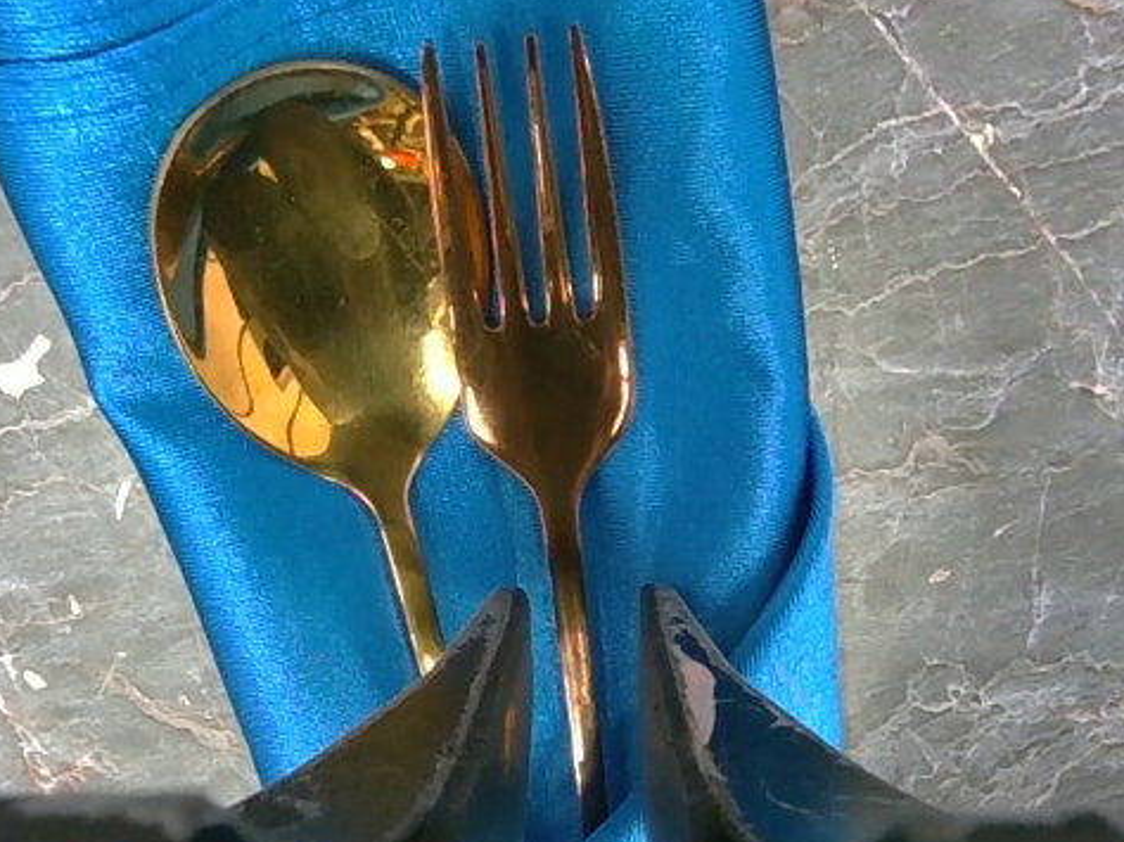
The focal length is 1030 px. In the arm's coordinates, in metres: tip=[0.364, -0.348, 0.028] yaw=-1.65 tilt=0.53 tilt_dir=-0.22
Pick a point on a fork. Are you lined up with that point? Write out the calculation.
Fork: pixel (546, 366)
Spot straight below the gripper: (581, 610)
Offset right in the image ≈ -0.005 m
Offset up in the image ≈ 0.037 m
Image right, in the arm's axes = (cos(yaw), sin(yaw)) = (cos(-1.65), sin(-1.65)) = (-0.079, -0.997)
Image up, in the arm's axes = (-sin(yaw), cos(yaw)) = (0.997, -0.079)
Move = offset right * image right + offset up * image up = -0.005 * (-0.079, -0.997) + 0.037 * (0.997, -0.079) = (0.037, 0.002) m
Goal = tip + move = (0.364, -0.348) + (0.037, 0.002) = (0.401, -0.346) m
Distance to move = sqrt(0.037^2 + 0.002^2) = 0.037 m
Lined up (within 0.02 m)? 0.037 >= 0.02, so no
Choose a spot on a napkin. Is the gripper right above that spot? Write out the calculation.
Napkin: pixel (129, 5)
Spot straight below the gripper: (581, 610)
Offset right in the image ≈ -0.052 m
Offset up in the image ≈ 0.080 m
Image right, in the arm's axes = (cos(yaw), sin(yaw)) = (cos(-1.65), sin(-1.65)) = (-0.079, -0.997)
Image up, in the arm's axes = (-sin(yaw), cos(yaw)) = (0.997, -0.079)
Move = offset right * image right + offset up * image up = -0.052 * (-0.079, -0.997) + 0.080 * (0.997, -0.079) = (0.084, 0.046) m
Goal = tip + move = (0.364, -0.348) + (0.084, 0.046) = (0.448, -0.302) m
Distance to move = sqrt(0.084^2 + 0.046^2) = 0.096 m
Lined up (within 0.02 m)? 0.096 >= 0.02, so no
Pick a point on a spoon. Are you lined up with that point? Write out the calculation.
Spoon: pixel (295, 240)
Spot straight below the gripper: (581, 610)
Offset right in the image ≈ -0.035 m
Offset up in the image ≈ 0.053 m
Image right, in the arm's axes = (cos(yaw), sin(yaw)) = (cos(-1.65), sin(-1.65)) = (-0.079, -0.997)
Image up, in the arm's axes = (-sin(yaw), cos(yaw)) = (0.997, -0.079)
Move = offset right * image right + offset up * image up = -0.035 * (-0.079, -0.997) + 0.053 * (0.997, -0.079) = (0.056, 0.031) m
Goal = tip + move = (0.364, -0.348) + (0.056, 0.031) = (0.420, -0.317) m
Distance to move = sqrt(0.056^2 + 0.031^2) = 0.064 m
Lined up (within 0.02 m)? 0.064 >= 0.02, so no
